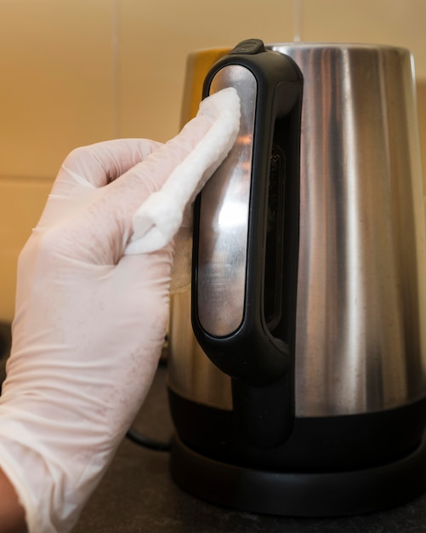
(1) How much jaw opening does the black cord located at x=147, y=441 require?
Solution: 0.008 metres
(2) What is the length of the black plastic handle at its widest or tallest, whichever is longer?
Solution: 0.197 metres
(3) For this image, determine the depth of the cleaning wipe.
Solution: 0.484 metres
